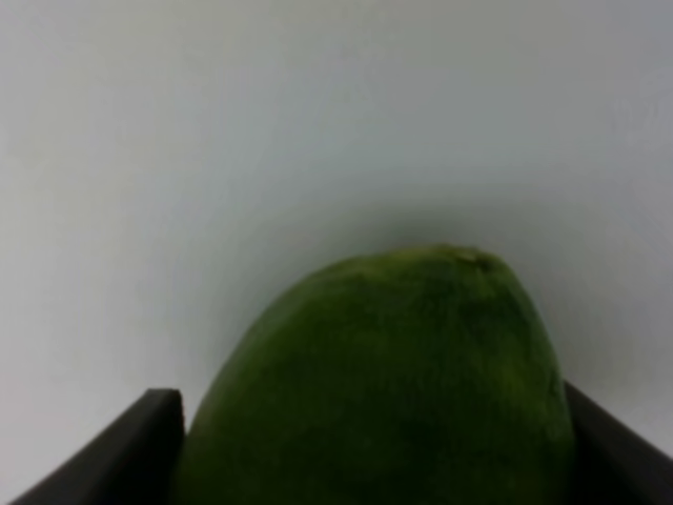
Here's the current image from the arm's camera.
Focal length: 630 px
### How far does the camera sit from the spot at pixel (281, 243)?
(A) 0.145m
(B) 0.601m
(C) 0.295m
A

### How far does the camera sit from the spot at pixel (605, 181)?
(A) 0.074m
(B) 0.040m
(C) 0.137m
C

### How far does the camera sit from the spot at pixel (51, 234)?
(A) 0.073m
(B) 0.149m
B

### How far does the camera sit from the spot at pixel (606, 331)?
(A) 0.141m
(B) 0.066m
A

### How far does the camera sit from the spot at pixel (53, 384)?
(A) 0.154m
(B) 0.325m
A

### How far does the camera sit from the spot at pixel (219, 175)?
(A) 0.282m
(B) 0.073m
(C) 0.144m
C

